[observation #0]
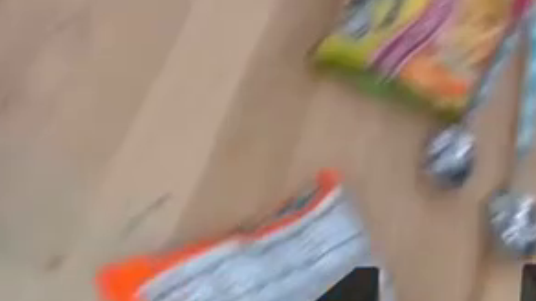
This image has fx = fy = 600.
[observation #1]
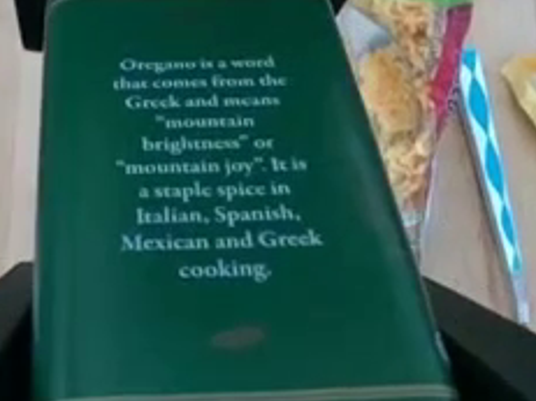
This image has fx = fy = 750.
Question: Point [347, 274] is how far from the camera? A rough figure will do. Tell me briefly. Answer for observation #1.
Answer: Its depth is about 8 cm.

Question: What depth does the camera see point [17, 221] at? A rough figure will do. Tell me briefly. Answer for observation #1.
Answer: Estimated at 35 cm.

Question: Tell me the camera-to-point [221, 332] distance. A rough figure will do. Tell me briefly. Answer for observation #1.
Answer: The depth is 8 cm.

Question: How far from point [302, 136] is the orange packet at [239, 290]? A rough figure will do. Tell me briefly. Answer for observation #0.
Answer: 11 cm

